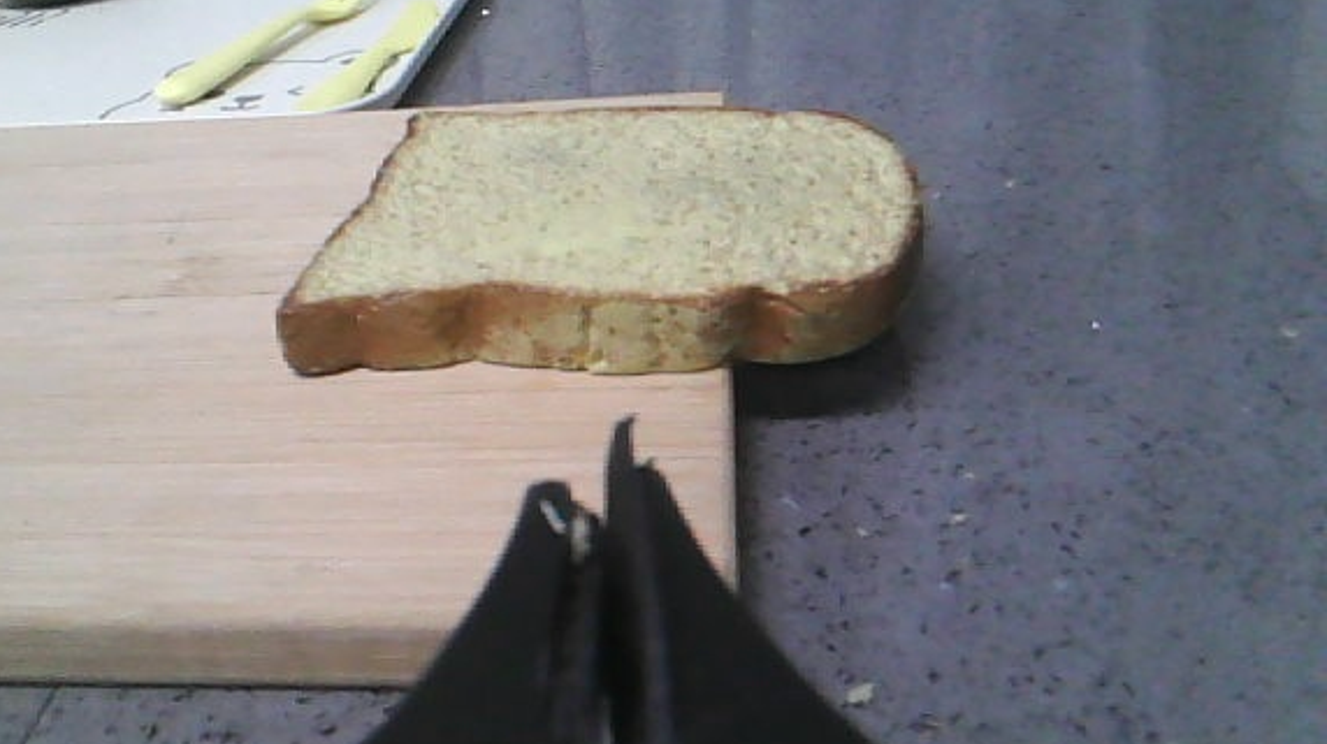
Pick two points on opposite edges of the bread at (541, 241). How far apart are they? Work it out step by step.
Physical size ≈ 13.8 cm
Edge pixels: (325, 241), (919, 241)
Apparent size = 919 − 325 = 594 px
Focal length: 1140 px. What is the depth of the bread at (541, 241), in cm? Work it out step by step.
Depth = focal length × physical size / apparent size = 1140 × 13.8 / 594 = 26.5 cm
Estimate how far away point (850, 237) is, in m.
0.26
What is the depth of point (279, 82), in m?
0.48
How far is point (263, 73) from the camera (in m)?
0.49
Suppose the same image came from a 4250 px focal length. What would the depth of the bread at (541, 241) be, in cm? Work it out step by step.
Depth = focal length × physical size / apparent size = 4250 × 13.8 / 594 = 98.7 cm
